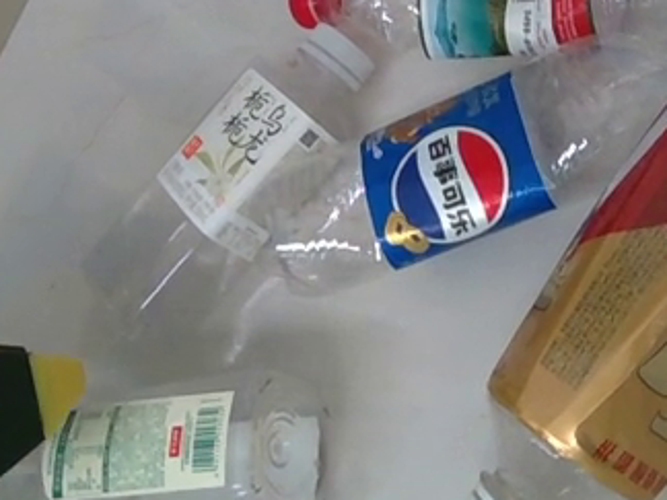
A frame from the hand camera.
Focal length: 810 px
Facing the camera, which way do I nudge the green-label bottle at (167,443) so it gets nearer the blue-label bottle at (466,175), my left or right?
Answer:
left
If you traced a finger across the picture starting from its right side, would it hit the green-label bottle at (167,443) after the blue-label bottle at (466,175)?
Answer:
yes
